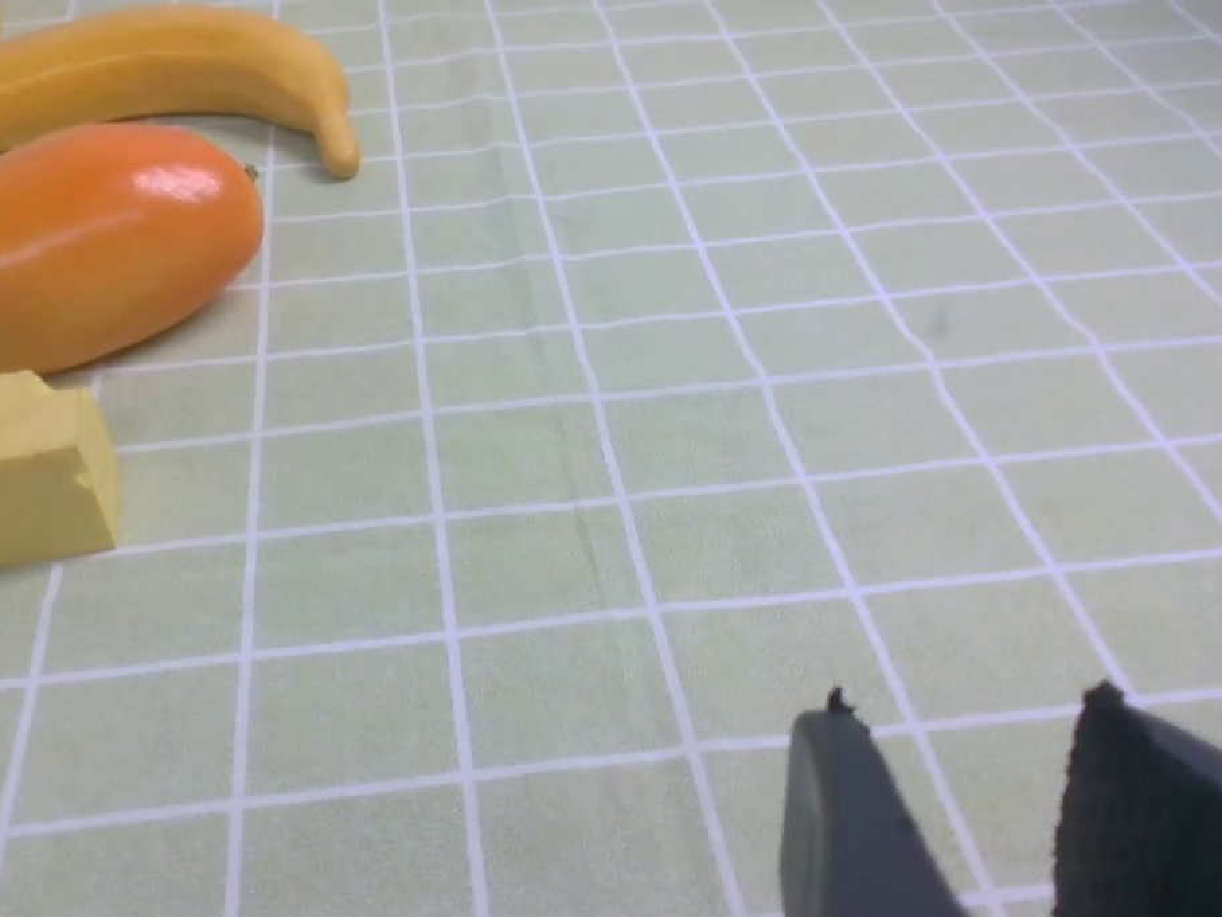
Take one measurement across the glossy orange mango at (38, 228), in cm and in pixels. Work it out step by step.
Real span ≈ 6.5 cm
Opposite edges: (7, 152), (93, 360)
Apparent span = √((93 - 7)² + (360 - 152)²) = 225 px
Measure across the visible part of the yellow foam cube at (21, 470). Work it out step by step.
Real span ≈ 4.8 cm
Opposite edges: (8, 374), (35, 563)
Apparent span = √((35 - 8)² + (563 - 374)²) = 191 px
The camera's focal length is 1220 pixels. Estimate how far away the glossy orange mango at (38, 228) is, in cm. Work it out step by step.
Depth = focal length × real span / apparent span = 1220 × 6.5 / 225 = 35.2 cm
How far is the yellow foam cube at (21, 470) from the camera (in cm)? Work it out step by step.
Depth = focal length × real span / apparent span = 1220 × 4.8 / 191 = 30.7 cm
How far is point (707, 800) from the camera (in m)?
0.253
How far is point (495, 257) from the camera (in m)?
0.404
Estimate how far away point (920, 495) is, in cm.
31.4
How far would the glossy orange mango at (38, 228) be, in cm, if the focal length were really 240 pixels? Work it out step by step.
Depth = focal length × real span / apparent span = 240 × 6.5 / 225 = 6.9 cm
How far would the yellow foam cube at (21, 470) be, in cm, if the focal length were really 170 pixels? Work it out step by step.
Depth = focal length × real span / apparent span = 170 × 4.8 / 191 = 4.3 cm
